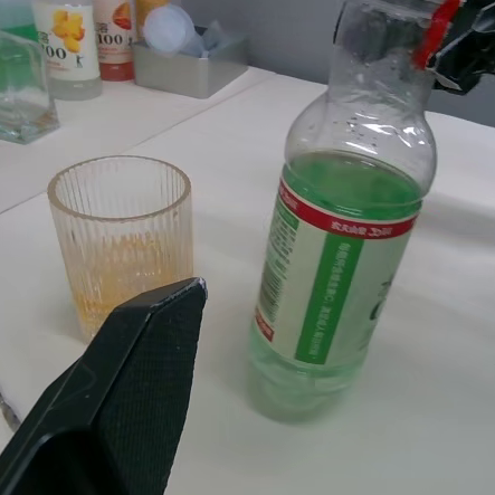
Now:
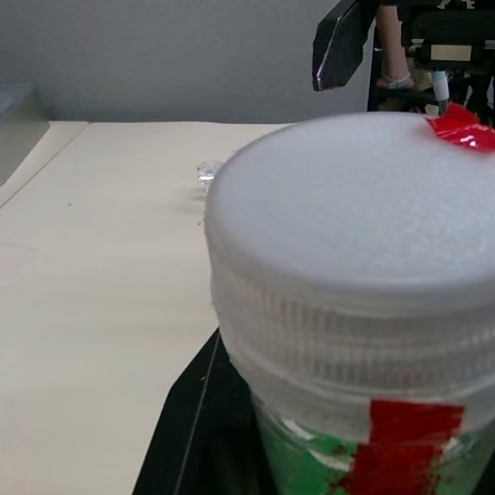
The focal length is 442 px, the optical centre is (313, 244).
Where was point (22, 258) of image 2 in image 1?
[209, 144]
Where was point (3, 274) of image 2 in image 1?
[196, 149]
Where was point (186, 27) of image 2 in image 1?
hidden
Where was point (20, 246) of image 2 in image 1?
[210, 137]
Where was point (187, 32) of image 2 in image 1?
hidden
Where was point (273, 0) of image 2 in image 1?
hidden
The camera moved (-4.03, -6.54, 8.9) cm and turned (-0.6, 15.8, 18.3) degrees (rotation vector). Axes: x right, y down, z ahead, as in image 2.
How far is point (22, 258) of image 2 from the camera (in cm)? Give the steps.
Same point in image 1: (209, 144)
Lens distortion: small
Without the rotation = (209, 144) rotated by (0.6, -15.8, -18.3) degrees = (37, 190)
Shift in y = 190 - 258 = -68 px
Pixels from centre = 190 - 244 = -54 px
Depth = (focal length * move down - pixels from centre * move ahead) / shift = (442 * (-6.54) - (-54) * 8.9) / (-68) = (-2890.68 - (-480.6)) / (-68) = -2410.08 / (-68) = 35.4 cm
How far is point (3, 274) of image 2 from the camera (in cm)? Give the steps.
Same point in image 1: (196, 149)
Lens distortion: small
Without the rotation = (196, 149) rotated by (0.6, -15.8, -18.3) degrees = (23, 200)
Shift in y = 200 - 274 = -74 px
Pixels from centre = 200 - 244 = -44 px
Depth = (focal length * move down - pixels from centre * move ahead) / shift = (442 * (-6.54) - (-44) * 8.9) / (-74) = (-2890.68 - (-391.6)) / (-74) = -2499.08 / (-74) = 33.8 cm
